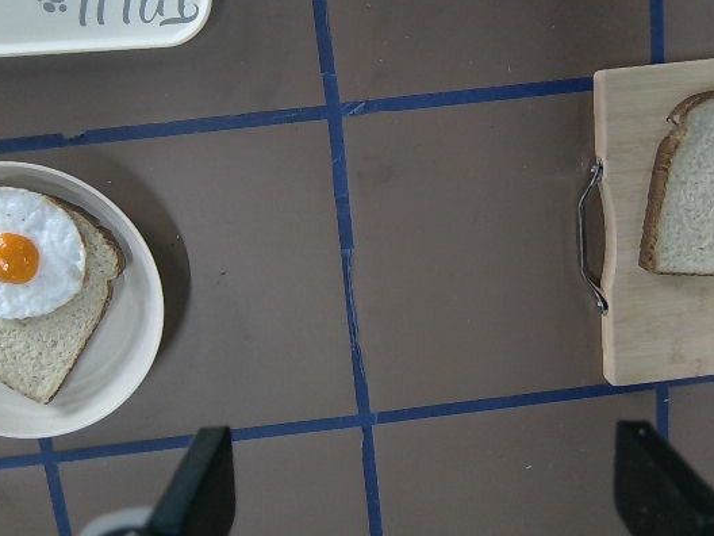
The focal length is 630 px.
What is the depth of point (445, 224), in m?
0.468
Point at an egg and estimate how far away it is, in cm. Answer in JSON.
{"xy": [16, 248], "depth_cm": 42.3}
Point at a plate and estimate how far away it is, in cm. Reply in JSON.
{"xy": [116, 359], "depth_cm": 46.2}
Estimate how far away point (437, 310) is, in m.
0.480
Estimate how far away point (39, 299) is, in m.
0.434
